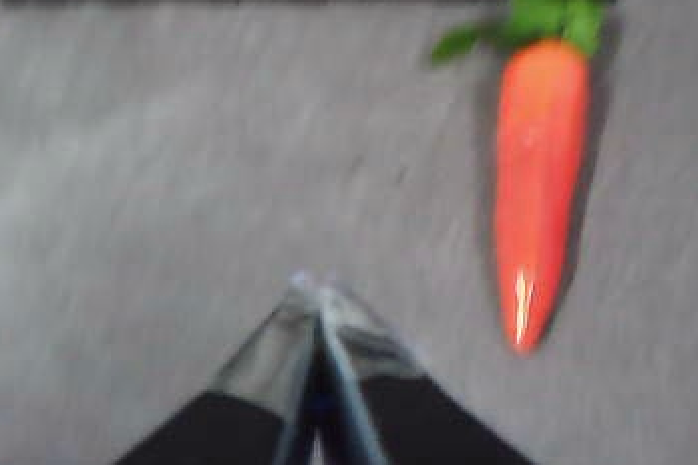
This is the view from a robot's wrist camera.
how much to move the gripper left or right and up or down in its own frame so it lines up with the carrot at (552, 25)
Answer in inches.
4.3 inches right, 1.4 inches down.
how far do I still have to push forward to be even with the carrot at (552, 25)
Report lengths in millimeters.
302 millimeters.
